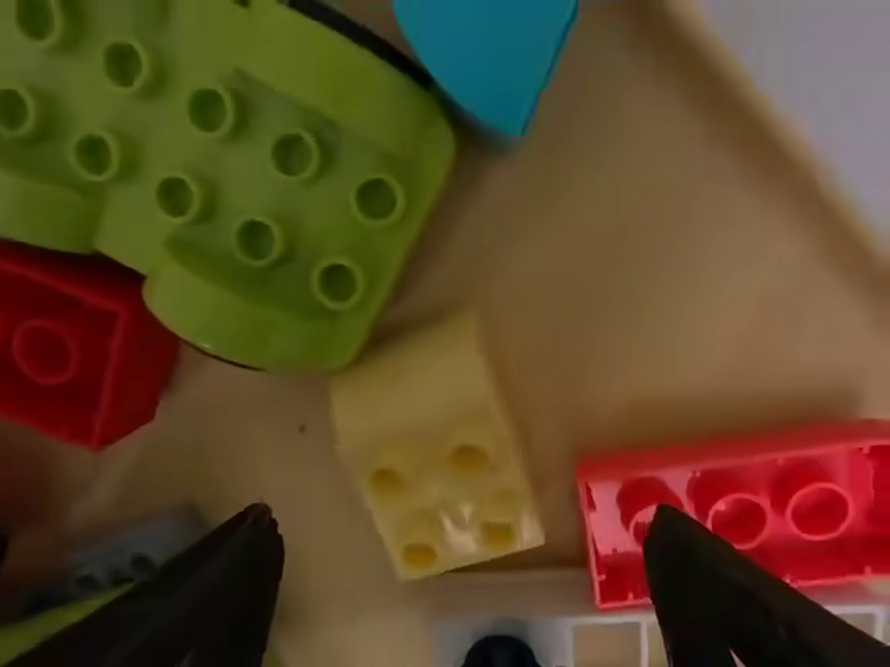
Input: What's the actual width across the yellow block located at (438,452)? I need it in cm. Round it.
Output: 3
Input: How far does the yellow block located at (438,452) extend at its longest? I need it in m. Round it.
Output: 0.05
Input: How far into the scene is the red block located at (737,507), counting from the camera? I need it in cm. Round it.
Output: 11
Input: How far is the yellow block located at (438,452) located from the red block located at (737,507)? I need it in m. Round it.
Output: 0.06
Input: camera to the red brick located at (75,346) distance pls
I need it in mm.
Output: 103
